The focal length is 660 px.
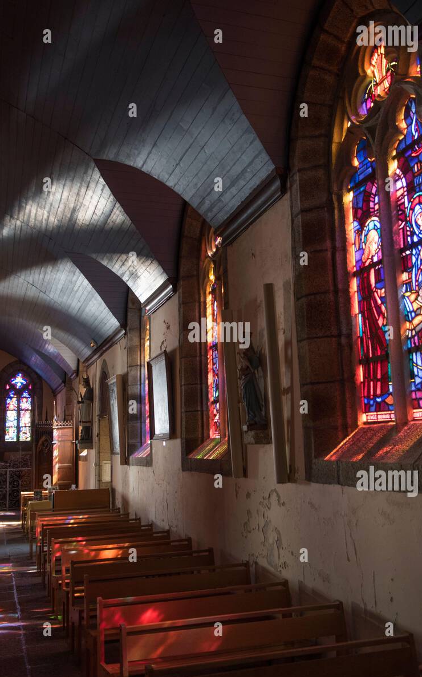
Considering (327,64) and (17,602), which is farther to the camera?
(17,602)

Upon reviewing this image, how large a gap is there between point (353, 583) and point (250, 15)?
442cm

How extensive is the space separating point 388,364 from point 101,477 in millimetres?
12004

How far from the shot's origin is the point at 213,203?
7.20 m

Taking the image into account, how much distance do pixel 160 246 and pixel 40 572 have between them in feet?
17.7

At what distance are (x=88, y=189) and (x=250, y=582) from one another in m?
5.72

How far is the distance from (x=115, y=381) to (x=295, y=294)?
26.8 ft

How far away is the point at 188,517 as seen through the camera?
842 centimetres

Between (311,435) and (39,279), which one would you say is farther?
(39,279)

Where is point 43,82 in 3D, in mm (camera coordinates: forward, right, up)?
(7516, -1881, 2876)

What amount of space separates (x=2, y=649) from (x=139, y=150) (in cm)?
543

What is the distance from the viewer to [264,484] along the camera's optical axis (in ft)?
19.9

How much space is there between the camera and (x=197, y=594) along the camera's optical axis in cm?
510

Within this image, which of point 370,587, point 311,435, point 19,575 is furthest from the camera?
point 19,575

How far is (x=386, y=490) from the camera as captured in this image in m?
4.17

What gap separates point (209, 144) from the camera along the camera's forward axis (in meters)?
6.57

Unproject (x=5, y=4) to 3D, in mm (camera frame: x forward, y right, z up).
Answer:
(6517, -1994, 3235)

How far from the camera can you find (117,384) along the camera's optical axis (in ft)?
42.5

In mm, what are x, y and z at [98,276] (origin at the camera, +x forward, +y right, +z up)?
(12006, -2044, 1115)

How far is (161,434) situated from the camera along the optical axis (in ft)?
31.7

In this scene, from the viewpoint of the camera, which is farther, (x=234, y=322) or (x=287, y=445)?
(x=234, y=322)

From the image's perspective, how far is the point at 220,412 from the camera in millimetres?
7970

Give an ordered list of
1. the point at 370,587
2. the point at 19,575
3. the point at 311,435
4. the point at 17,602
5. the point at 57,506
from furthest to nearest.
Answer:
the point at 57,506 > the point at 19,575 > the point at 17,602 > the point at 311,435 > the point at 370,587
